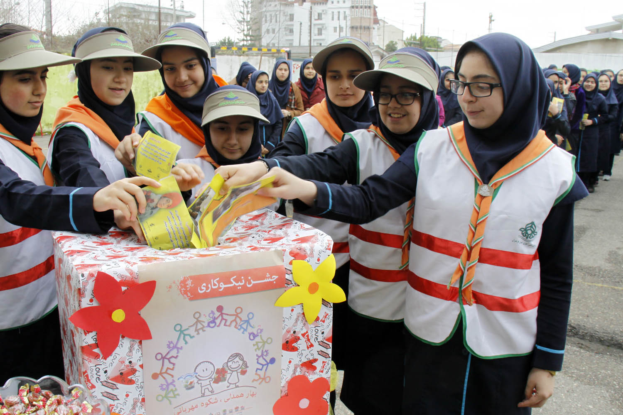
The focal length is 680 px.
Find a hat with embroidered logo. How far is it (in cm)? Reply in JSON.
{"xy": [111, 48], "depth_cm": 185.4}
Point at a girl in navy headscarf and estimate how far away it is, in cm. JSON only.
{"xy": [177, 91], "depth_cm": 214.5}
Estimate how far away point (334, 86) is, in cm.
207.2
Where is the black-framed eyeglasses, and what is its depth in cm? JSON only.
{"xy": [473, 88], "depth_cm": 150.6}
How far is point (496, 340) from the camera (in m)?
1.523
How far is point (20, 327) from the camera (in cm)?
165.2
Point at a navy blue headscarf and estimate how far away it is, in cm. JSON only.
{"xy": [516, 103], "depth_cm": 148.8}
